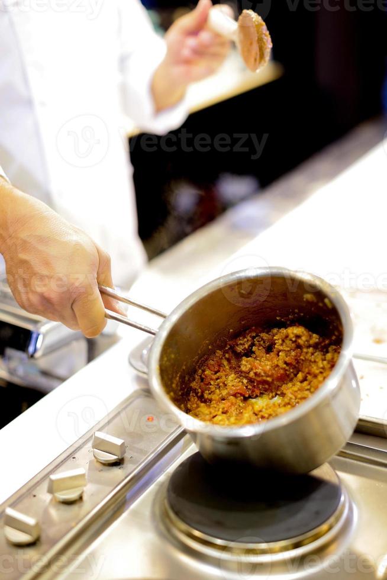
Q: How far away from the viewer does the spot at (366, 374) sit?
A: The depth of the spot at (366, 374) is 937 mm.
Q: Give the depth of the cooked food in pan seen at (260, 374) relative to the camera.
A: From the viewpoint of this photo, the cooked food in pan seen at (260, 374) is 818 mm away.
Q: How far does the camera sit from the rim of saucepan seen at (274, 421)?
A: The image puts the rim of saucepan seen at (274, 421) at a depth of 690 mm.
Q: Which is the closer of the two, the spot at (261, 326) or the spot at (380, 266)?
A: Looking at the spot at (261, 326) and the spot at (380, 266), what sits nearer the lens is the spot at (261, 326).
